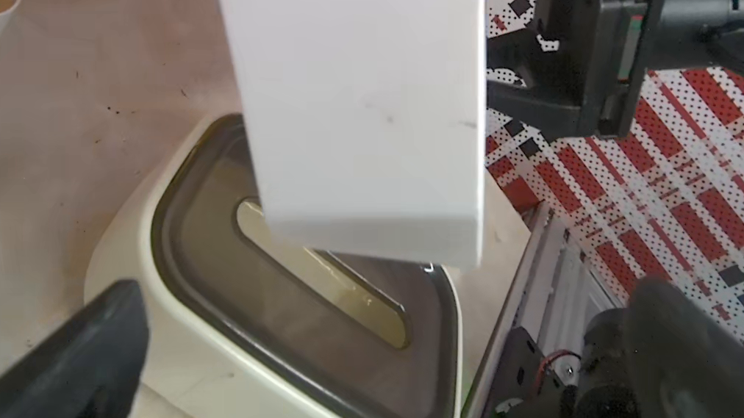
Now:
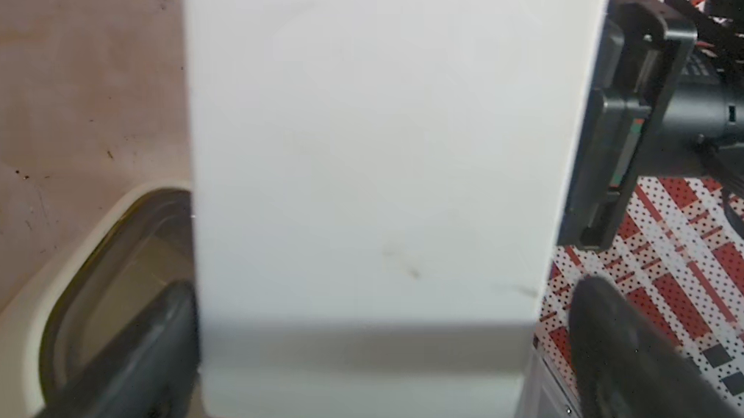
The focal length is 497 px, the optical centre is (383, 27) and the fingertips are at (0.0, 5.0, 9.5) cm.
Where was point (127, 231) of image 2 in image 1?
[204, 154]
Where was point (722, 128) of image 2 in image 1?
[725, 16]
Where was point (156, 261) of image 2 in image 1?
[230, 178]
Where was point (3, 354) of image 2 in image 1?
[120, 248]
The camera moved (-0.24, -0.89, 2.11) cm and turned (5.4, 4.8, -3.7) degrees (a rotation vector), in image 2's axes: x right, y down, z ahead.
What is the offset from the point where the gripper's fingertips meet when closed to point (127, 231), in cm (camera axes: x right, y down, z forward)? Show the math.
Same point in image 1: (204, 154)
Lens distortion: small, but non-square pixels can throw off triangulation
Estimated depth ≈ 21.7 cm
Right of the camera ≈ -11.2 cm
Down from the camera ≈ 8.4 cm
Offset = (right, down, depth) - fingertips = (-11.2, 8.4, 21.7) - (0.0, 5.0, 9.5) = (-11.2, 3.4, 12.2) cm
Is that point where the fingertips would close? no
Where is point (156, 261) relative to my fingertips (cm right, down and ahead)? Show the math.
Same point in image 1: (230, 178)
Lens distortion: small, but non-square pixels can throw off triangulation
Estimated depth ≈ 22.1 cm
Right of the camera ≈ -10.2 cm
Down from the camera ≈ 9.8 cm
Offset = (right, down, depth) - fingertips = (-10.2, 9.8, 22.1) - (0.0, 5.0, 9.5) = (-10.2, 4.8, 12.6) cm
Is that point where the fingertips would close? no
